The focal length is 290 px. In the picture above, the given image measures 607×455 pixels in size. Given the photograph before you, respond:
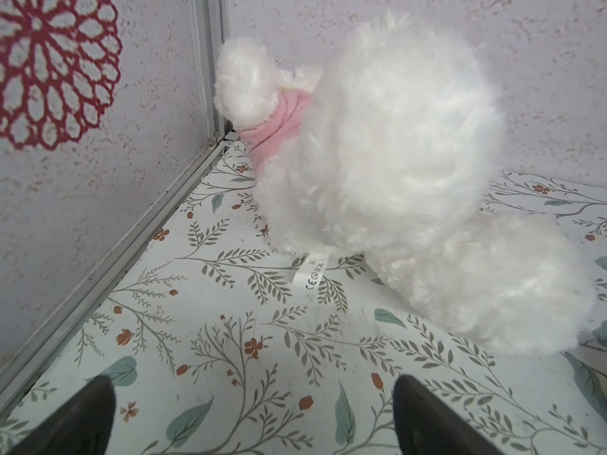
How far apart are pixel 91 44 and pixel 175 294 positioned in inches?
8.66

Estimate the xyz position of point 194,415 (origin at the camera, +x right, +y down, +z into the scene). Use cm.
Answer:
(-6.8, 10.9, 17.3)

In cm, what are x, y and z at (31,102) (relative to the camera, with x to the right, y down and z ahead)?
(-20.7, -9.0, 19.2)

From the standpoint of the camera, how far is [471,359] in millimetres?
220

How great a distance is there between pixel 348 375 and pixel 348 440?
0.034m

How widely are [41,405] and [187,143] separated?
0.337 m

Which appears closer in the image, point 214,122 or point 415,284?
point 415,284

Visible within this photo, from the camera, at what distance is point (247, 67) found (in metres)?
0.198

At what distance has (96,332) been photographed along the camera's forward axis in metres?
0.198

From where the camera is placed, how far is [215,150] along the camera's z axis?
1.351ft

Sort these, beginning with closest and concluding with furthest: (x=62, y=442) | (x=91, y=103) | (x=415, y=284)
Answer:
(x=62, y=442)
(x=415, y=284)
(x=91, y=103)

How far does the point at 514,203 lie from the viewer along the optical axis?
34.1 cm

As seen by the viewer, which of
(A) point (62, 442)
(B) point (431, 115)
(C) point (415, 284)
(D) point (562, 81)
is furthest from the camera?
(D) point (562, 81)

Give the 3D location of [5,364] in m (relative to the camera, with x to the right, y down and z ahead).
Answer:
(-0.241, 0.104, 0.201)

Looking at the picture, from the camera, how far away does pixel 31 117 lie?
0.194 metres

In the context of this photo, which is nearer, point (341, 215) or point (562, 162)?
point (341, 215)

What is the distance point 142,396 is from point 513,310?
0.208 metres

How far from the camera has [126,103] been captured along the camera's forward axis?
28.6 cm

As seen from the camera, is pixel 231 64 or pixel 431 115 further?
pixel 231 64

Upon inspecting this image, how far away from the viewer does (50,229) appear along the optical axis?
0.742 feet

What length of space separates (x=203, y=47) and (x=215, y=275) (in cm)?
31.2

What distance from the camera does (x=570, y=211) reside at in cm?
33.9

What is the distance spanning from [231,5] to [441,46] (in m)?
0.393
